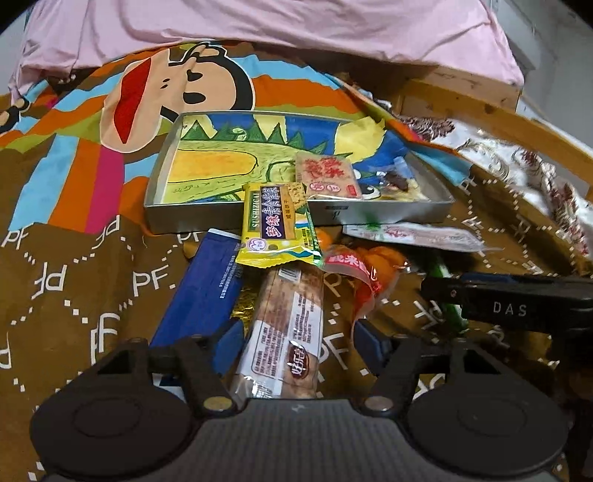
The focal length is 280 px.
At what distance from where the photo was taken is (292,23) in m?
0.497

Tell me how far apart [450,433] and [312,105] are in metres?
0.548

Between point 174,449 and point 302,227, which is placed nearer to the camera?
point 174,449

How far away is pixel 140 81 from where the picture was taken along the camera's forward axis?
1.169 feet

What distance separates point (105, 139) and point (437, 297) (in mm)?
441

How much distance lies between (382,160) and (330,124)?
11.6 centimetres

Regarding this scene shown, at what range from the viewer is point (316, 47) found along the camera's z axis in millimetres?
543

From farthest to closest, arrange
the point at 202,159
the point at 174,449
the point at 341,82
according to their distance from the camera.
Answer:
1. the point at 341,82
2. the point at 202,159
3. the point at 174,449

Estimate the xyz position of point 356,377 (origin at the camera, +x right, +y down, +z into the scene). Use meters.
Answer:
(0.034, 0.073, 0.153)

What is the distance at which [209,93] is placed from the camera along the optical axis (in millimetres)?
422

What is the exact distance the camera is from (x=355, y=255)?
170 mm

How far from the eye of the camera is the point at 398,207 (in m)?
0.289

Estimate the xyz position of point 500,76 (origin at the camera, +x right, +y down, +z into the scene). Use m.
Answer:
(0.620, -0.555, 0.534)

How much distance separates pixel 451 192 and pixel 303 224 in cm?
29.4

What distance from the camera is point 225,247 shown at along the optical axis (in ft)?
0.663

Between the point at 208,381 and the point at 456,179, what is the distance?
42.7 centimetres

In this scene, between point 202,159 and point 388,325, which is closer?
point 388,325

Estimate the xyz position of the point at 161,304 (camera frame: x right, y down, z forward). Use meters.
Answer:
(-0.091, 0.032, 0.164)

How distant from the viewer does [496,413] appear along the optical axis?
45 millimetres

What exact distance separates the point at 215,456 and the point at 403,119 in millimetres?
700

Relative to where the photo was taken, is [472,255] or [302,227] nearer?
[302,227]

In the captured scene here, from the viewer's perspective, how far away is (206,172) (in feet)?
1.048

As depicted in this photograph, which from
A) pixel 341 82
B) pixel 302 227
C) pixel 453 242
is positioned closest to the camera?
pixel 302 227
